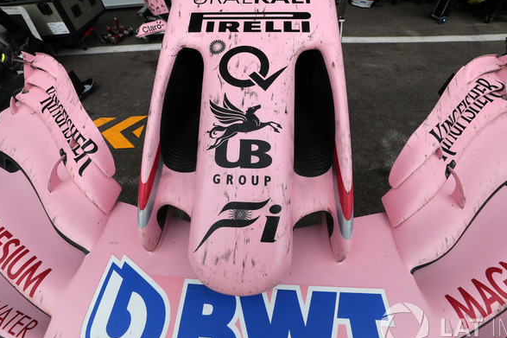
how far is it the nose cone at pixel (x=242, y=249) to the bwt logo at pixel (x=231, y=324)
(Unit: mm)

Around 124 mm, point to point.

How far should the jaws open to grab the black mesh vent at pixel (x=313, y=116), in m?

I'd put it at 0.082 m.

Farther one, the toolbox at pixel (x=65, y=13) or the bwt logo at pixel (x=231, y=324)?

The toolbox sits farther back.

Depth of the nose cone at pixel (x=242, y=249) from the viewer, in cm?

Somewhere near 44.8 cm.

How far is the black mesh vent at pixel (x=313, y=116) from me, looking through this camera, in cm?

About 68.5 cm.

